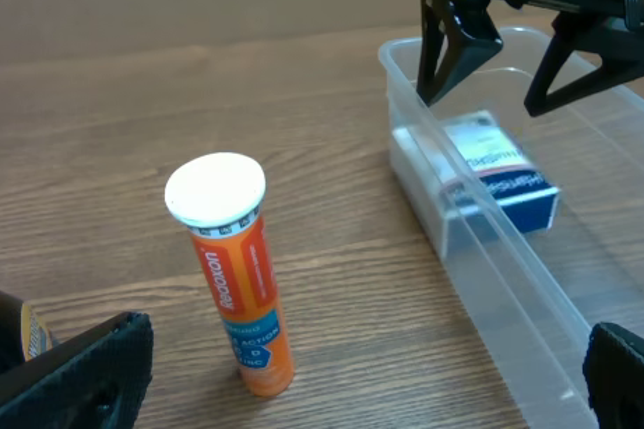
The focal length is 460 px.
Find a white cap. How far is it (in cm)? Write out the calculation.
Position in the image: (215, 189)
Edges: (166, 190), (264, 190)
Size in pixels = 264 - 166 = 98 px
Real size ≈ 3.3 cm
Depth = focal length · real size / size in pixels = 460 · 3.3 / 98 = 15.5 cm
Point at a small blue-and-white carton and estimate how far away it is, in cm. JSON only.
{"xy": [499, 171], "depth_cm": 29.5}
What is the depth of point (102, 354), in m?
0.078
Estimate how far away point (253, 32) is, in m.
0.584
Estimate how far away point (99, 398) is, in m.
0.081
